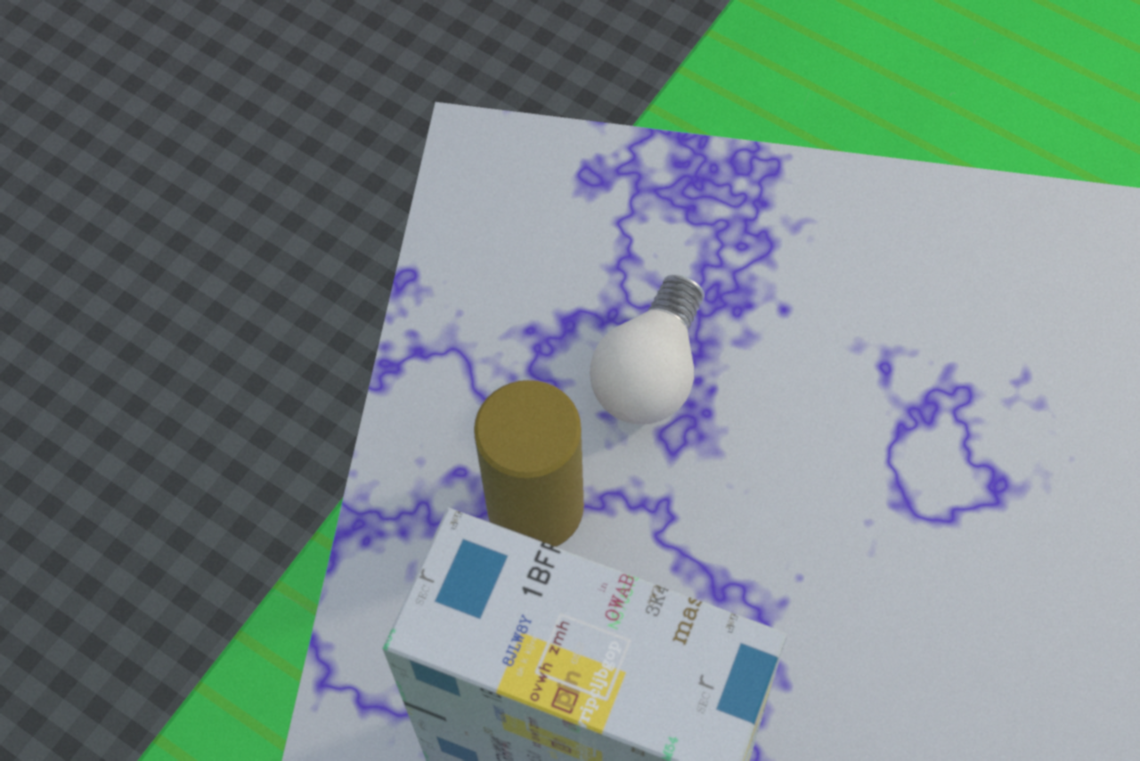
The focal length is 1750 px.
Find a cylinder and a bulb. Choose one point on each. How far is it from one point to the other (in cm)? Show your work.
Cylinder: at (531, 461), depth: about 56.4 cm
Bulb: at (649, 357), depth: about 61.7 cm
Offset in the image plane: about 5.3 cm
Depth offset = 61.7 - 56.4 = 5.3 cm
Total distance = sqrt(offset in the image plane^2 + depth offset^2) = sqrt(5.3^2 + 5.3^2) = 7.5 cm
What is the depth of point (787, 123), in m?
0.704
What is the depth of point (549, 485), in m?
0.572
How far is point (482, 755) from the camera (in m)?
0.505
